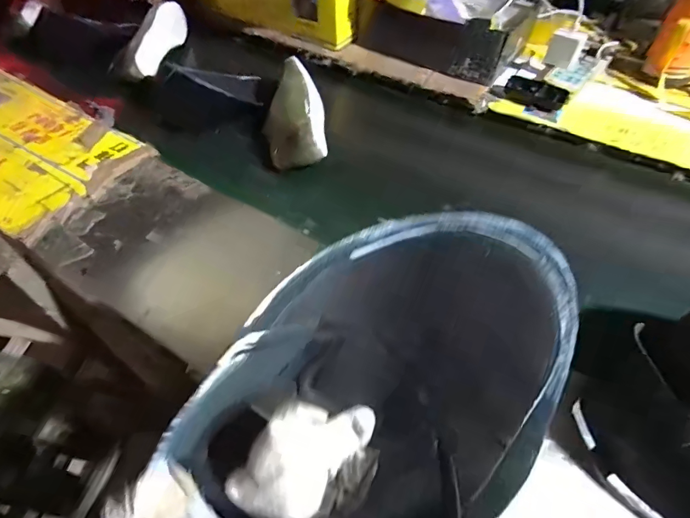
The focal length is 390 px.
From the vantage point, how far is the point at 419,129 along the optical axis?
2.624 ft

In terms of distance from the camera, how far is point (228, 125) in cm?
73.1

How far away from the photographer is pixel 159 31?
830 millimetres

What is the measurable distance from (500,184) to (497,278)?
1.734ft

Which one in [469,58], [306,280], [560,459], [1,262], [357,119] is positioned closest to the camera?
[306,280]

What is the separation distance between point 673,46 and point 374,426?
0.880 metres

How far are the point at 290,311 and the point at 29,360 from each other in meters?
0.563

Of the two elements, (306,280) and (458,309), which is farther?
(458,309)

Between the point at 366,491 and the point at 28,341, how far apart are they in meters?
0.649

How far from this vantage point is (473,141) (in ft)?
2.487

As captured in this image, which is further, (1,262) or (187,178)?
(187,178)

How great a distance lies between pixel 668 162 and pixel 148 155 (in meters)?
0.838

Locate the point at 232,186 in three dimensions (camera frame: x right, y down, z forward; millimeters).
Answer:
(-215, -138, 756)

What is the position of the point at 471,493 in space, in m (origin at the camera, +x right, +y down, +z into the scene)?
(0.078, 0.144, 0.243)

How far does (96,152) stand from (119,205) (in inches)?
5.18

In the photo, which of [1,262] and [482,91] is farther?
[482,91]

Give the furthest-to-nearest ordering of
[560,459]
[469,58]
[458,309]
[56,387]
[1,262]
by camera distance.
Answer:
[469,58], [56,387], [1,262], [560,459], [458,309]

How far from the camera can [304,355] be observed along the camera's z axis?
0.258 meters

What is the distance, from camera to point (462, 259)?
24.4 centimetres

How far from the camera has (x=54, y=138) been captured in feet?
2.126

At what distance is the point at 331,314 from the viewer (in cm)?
25.0

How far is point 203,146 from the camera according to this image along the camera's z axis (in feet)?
2.373

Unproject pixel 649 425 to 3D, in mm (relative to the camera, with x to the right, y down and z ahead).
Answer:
(256, 140, 331)
